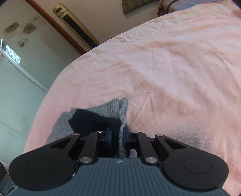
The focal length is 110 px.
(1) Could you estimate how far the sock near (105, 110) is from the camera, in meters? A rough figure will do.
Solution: ~0.19m
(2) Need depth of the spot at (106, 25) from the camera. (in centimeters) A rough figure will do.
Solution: ~104cm
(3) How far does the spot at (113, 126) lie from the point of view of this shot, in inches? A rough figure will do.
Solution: ~5in
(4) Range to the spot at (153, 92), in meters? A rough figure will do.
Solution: ~0.16m
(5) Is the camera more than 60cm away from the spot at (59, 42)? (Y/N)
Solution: Y
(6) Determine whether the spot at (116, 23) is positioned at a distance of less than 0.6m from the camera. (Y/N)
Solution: N
